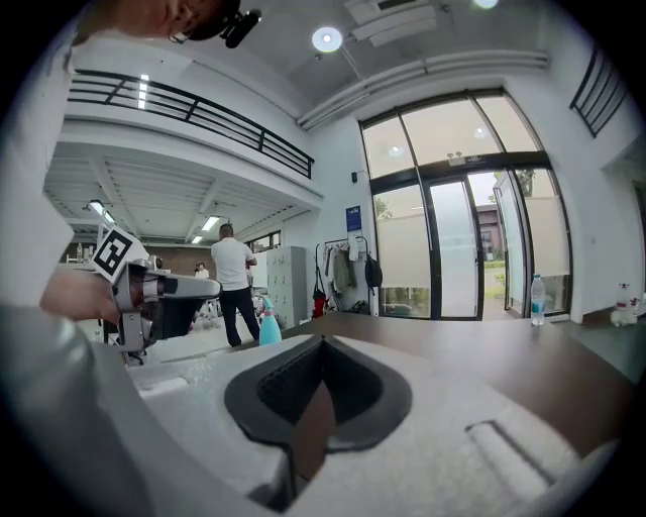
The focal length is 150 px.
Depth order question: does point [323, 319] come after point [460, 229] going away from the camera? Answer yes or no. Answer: no
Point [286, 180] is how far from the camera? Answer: ~2.34 m
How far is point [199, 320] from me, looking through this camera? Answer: ~3.56 m
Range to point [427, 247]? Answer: ~2.20 m
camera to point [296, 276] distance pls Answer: ~3.08 m
